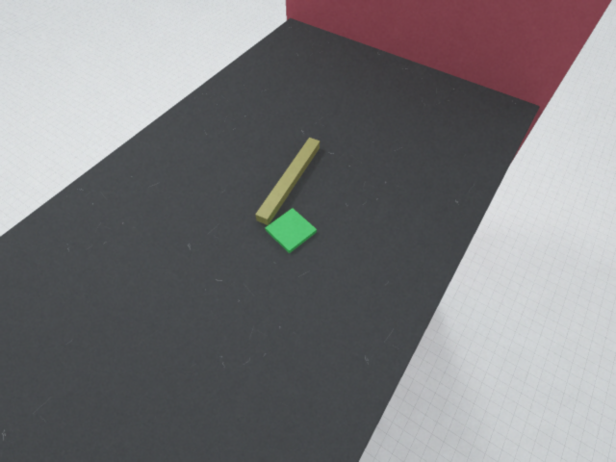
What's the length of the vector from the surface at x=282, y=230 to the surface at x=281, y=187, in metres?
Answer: 0.078
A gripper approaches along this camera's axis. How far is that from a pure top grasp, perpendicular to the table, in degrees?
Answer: 34
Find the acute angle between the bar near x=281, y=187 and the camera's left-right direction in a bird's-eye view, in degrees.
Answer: 64
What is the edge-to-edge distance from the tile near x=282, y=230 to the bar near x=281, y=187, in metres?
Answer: 0.005
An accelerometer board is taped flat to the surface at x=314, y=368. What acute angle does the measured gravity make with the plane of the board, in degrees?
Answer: 90
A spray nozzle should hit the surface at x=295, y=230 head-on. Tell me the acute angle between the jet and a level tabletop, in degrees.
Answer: 90
